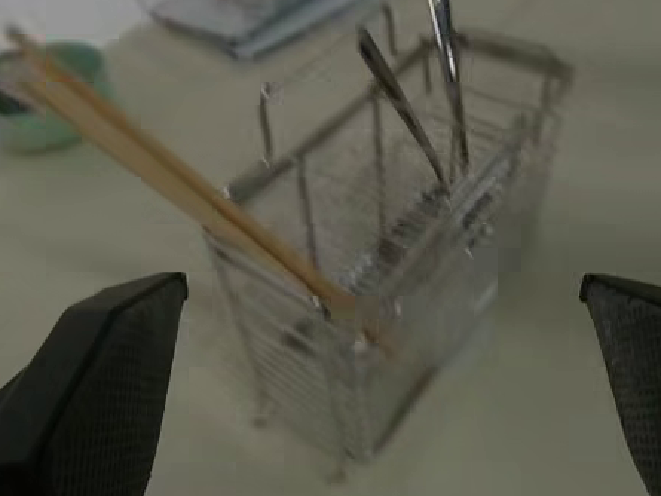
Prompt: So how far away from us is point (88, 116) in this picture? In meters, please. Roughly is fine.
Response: 0.21

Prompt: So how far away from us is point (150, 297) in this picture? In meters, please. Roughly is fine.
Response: 0.09

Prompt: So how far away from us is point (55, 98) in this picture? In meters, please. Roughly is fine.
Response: 0.21

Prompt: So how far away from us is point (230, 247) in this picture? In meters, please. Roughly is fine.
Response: 0.23

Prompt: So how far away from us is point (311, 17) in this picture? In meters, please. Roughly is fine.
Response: 0.65

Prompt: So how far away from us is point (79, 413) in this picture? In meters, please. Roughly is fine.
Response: 0.06

